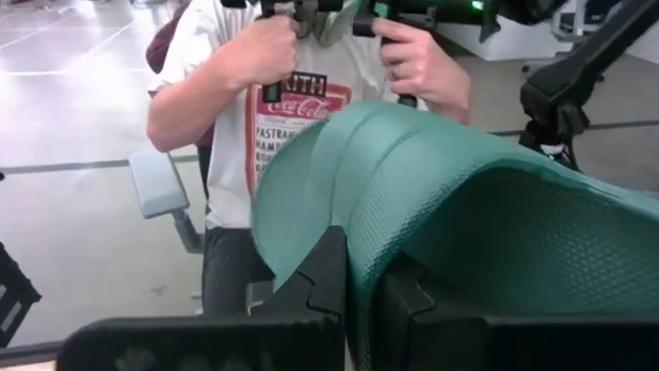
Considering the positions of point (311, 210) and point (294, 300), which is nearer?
point (294, 300)

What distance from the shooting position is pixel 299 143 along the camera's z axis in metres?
0.17

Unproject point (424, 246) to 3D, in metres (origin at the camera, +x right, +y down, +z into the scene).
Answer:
(0.036, 0.023, 0.130)

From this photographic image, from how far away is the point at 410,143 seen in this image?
9.9cm

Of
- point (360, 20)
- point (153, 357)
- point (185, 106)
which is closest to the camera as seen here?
point (153, 357)

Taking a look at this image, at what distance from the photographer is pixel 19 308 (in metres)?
0.54

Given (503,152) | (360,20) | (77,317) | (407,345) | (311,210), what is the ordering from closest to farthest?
1. (407,345)
2. (503,152)
3. (311,210)
4. (360,20)
5. (77,317)

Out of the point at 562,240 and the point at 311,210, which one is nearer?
the point at 562,240

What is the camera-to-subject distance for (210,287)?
738 millimetres

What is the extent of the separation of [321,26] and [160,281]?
45.70 inches

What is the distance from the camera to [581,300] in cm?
10.9

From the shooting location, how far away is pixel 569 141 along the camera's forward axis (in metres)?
0.56

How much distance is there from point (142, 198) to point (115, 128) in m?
1.82

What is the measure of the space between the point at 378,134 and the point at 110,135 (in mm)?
2476

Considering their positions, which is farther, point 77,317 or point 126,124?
point 126,124

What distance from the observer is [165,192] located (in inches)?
29.25

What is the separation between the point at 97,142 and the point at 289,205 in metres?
2.39

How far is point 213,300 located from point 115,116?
2161 millimetres

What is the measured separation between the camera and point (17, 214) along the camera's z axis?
62.38 inches

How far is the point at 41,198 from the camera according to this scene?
1.68 meters

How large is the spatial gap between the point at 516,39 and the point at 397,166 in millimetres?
4023

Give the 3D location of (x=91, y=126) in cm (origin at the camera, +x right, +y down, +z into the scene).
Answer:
(-156.3, -38.8, 222.7)

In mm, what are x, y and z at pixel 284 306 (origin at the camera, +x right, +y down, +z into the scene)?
(-8, 21, 61)
